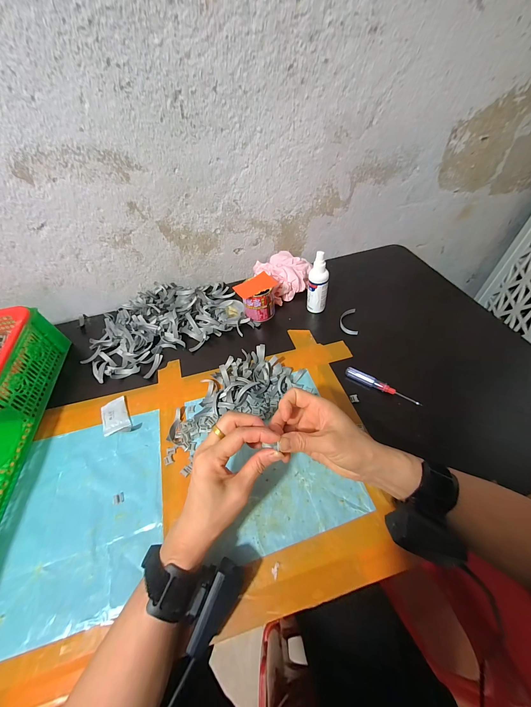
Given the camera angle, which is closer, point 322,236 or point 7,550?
point 7,550

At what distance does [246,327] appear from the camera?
56.3cm

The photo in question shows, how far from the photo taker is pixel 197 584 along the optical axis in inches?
9.72

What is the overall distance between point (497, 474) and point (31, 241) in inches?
36.73

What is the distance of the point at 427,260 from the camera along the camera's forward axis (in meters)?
0.776

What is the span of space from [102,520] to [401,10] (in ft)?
2.792

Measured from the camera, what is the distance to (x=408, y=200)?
62.0 cm

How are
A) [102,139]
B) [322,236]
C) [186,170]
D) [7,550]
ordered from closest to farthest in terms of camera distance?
[7,550] < [102,139] < [186,170] < [322,236]

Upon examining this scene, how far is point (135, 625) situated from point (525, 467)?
1.825 feet

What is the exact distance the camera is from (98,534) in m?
0.321

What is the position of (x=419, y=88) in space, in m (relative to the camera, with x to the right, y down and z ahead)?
(0.280, -0.482, 0.461)

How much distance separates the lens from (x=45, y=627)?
27.1cm

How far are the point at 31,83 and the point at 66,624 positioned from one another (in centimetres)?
66.6

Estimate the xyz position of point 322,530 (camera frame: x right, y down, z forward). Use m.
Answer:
(0.070, 0.215, 0.307)

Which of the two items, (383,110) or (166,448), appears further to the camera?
(383,110)

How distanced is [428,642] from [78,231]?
48.27 inches

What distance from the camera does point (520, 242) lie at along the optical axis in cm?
68.5

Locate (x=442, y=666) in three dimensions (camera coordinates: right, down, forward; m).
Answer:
(0.420, 0.741, 0.599)

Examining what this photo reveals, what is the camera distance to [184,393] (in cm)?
44.9

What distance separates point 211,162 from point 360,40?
0.955 feet

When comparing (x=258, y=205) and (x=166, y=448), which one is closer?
(x=166, y=448)

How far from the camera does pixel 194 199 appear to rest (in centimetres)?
49.3

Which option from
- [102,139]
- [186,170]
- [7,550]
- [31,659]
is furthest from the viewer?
[186,170]
